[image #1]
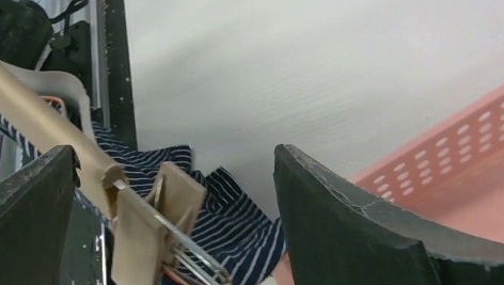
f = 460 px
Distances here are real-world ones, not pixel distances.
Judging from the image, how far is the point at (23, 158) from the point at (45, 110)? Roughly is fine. 423 mm
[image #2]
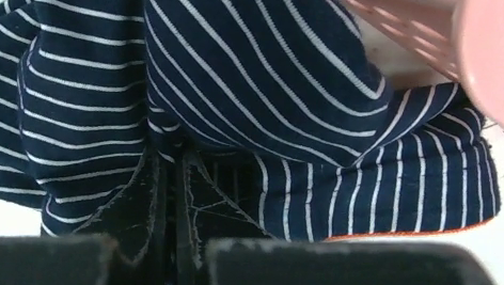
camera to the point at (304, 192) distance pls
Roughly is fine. 146 mm
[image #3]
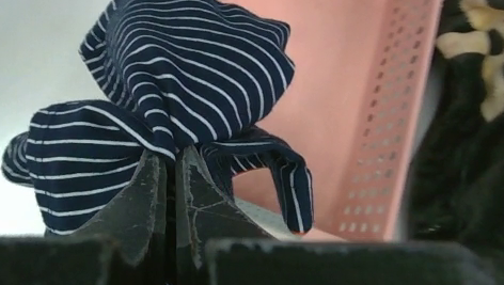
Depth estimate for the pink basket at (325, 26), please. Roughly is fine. 477 mm
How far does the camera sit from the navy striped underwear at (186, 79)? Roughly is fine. 165 mm
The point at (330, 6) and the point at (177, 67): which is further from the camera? the point at (330, 6)
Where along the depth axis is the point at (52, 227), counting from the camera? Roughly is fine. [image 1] 118 mm
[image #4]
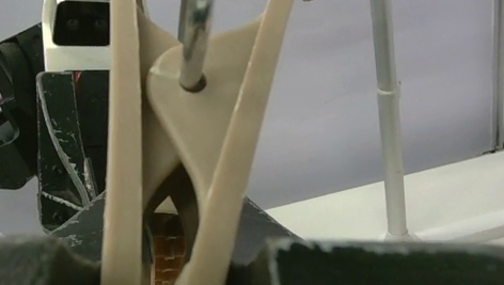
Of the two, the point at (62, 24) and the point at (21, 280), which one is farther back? the point at (62, 24)
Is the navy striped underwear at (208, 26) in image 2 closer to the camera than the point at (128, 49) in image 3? yes
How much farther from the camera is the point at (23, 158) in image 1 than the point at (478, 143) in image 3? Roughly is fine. 128 mm
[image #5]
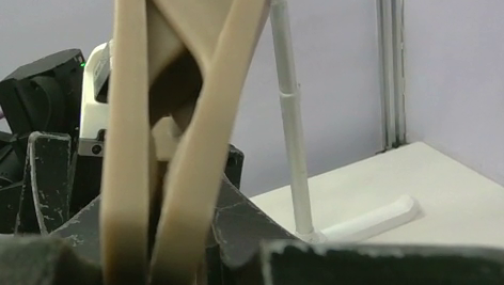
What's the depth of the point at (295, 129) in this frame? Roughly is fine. 610 mm
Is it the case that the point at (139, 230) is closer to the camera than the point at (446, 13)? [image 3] yes
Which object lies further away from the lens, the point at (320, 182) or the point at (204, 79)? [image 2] the point at (320, 182)
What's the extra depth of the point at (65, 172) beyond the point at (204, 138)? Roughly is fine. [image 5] 164 mm
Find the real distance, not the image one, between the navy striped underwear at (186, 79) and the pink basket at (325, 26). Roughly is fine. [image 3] 340 mm
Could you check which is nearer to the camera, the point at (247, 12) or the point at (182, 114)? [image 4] the point at (182, 114)
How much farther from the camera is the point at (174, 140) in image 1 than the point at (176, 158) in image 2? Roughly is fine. 345 mm
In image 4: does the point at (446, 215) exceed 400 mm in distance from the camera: yes
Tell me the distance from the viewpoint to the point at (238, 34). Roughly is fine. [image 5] 87 mm
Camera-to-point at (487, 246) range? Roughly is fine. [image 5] 694 mm
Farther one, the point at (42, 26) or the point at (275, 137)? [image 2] the point at (275, 137)
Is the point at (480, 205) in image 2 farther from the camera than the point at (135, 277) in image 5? yes
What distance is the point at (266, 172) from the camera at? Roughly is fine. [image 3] 430 mm
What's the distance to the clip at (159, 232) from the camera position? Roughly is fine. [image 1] 148 mm
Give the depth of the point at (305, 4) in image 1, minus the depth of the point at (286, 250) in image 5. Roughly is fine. 442 mm
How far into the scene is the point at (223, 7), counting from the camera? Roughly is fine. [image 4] 736 mm
